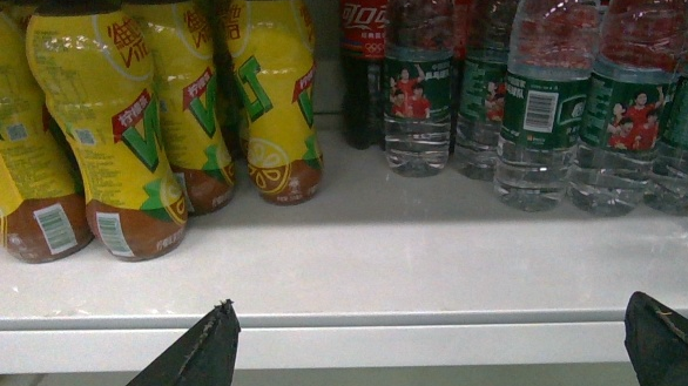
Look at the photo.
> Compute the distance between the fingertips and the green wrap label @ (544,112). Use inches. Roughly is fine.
12 inches.
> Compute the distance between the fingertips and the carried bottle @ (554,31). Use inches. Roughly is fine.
12 inches.
